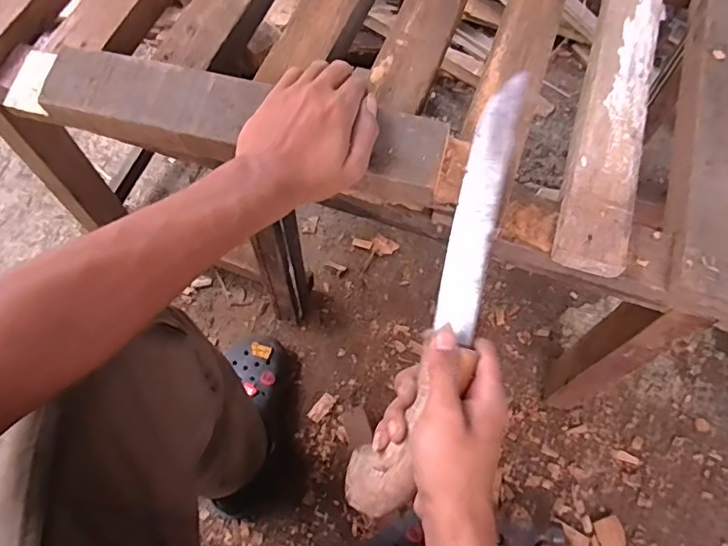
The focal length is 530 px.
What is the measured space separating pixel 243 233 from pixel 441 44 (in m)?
0.305

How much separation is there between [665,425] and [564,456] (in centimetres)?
16.5

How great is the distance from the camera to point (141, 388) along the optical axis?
344 millimetres

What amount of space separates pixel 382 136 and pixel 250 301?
0.539 m

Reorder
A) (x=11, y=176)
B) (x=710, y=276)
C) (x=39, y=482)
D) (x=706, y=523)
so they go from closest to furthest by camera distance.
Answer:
(x=39, y=482)
(x=710, y=276)
(x=706, y=523)
(x=11, y=176)

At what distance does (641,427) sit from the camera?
796mm

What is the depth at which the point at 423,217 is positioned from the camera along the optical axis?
0.479 metres

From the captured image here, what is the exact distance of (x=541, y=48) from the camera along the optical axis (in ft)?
1.750

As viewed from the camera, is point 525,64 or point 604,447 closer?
point 525,64

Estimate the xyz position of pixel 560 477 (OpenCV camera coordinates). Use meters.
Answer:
(0.284, 0.295, 0.766)

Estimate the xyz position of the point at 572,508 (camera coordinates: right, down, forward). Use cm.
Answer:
(29.3, 33.2, 74.9)

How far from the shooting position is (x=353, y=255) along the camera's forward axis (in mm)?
912

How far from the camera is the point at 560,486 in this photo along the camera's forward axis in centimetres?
76.2

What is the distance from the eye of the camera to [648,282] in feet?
1.485

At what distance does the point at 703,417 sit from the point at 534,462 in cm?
27.2

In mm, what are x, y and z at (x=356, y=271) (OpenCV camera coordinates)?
(-12, -2, 899)

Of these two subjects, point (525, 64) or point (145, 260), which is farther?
point (525, 64)

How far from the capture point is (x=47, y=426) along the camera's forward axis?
322mm

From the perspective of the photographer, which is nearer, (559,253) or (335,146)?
(335,146)

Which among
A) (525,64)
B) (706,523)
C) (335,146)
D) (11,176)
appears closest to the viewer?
(335,146)

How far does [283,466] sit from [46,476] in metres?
0.500

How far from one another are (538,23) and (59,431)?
1.820 feet

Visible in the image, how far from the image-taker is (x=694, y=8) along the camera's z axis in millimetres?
604
